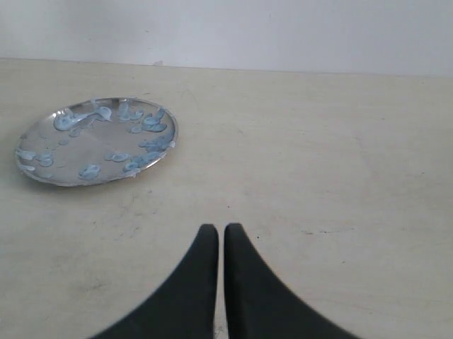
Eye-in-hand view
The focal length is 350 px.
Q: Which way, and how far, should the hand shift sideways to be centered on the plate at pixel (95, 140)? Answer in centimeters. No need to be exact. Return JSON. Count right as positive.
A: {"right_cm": -17}
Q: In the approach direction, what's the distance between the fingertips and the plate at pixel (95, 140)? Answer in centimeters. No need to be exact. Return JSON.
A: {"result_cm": 35}
